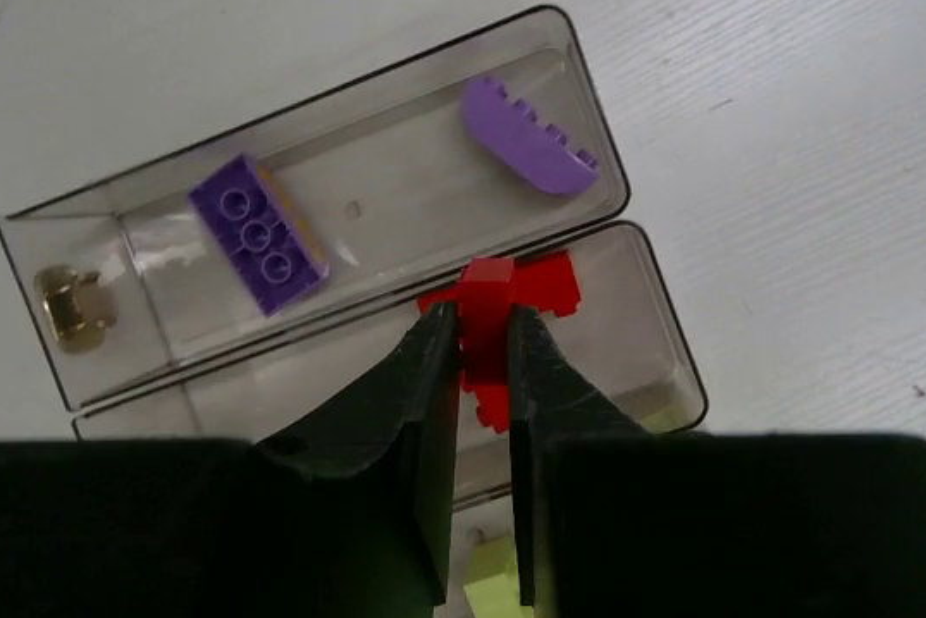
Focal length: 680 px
gripper aperture needed for the purple brick near (272, 252)?
(1) 2 centimeters (2) 4 centimeters (3) 1 centimeter
=> 2
Estimate the physical length of the purple brick near (272, 252) from the picture.
=> 7 centimeters
Need depth of the purple brick near (272, 252) from the camera.
(1) 134 centimeters (2) 29 centimeters (3) 62 centimeters (4) 13 centimeters
=> 2
